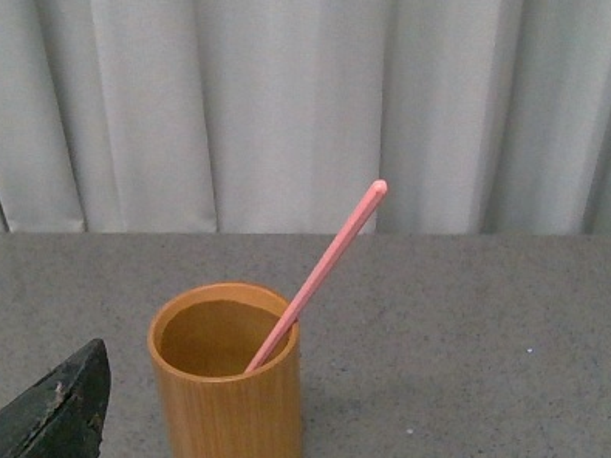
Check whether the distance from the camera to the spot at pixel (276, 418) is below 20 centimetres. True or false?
false
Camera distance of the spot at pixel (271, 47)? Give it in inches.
21.9 inches
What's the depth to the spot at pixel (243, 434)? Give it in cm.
32.4 centimetres
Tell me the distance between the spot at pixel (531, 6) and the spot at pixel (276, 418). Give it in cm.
45.9 centimetres
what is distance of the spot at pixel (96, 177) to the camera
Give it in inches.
24.8 inches
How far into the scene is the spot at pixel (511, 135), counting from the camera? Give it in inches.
25.5 inches
